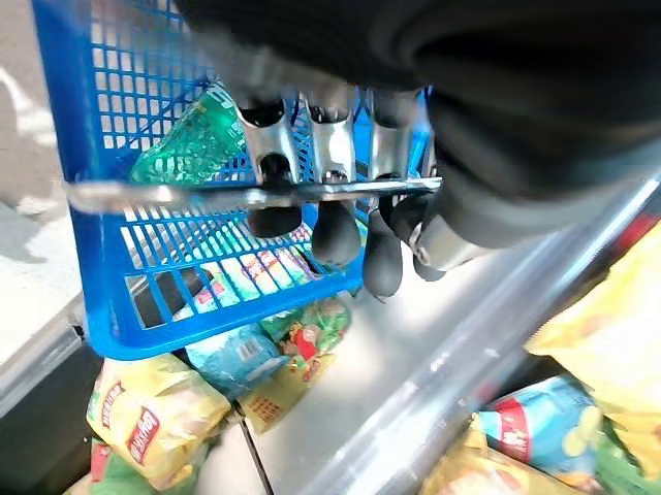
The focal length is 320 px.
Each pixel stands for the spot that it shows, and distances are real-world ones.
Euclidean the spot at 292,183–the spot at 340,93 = 38 mm
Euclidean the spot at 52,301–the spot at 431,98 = 816 mm
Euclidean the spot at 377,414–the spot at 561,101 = 270 mm
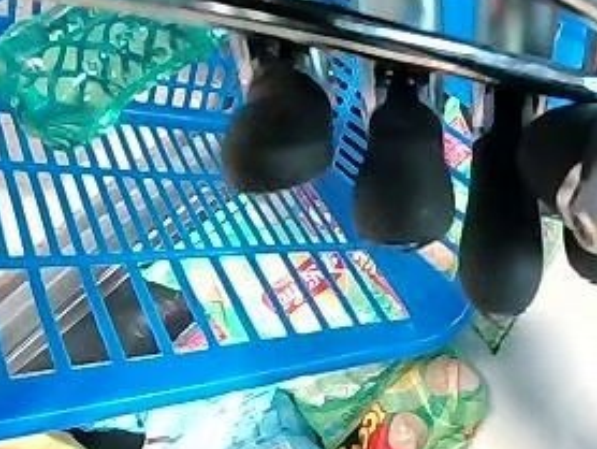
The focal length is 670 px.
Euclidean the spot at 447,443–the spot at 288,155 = 487 mm
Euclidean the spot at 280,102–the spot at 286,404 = 465 mm
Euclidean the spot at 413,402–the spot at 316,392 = 83 mm
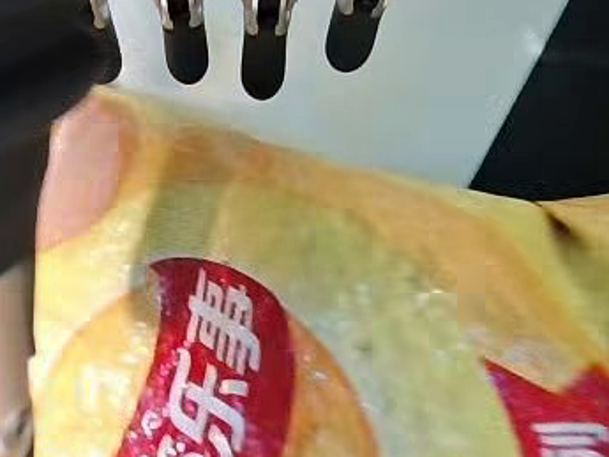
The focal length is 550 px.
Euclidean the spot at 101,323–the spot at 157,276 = 18 mm
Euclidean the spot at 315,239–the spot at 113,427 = 63 mm
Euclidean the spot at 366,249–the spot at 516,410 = 43 mm
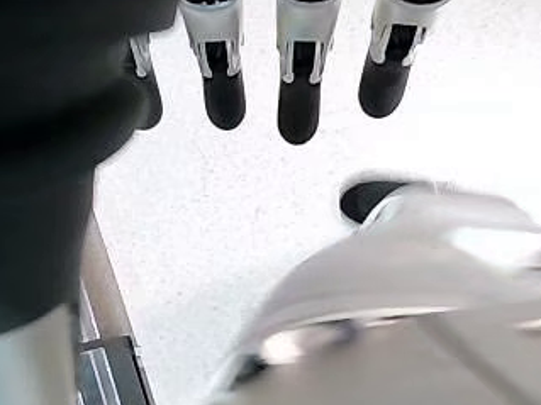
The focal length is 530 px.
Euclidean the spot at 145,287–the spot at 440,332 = 690 mm
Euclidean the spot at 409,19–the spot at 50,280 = 121 mm
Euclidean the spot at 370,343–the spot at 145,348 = 689 mm
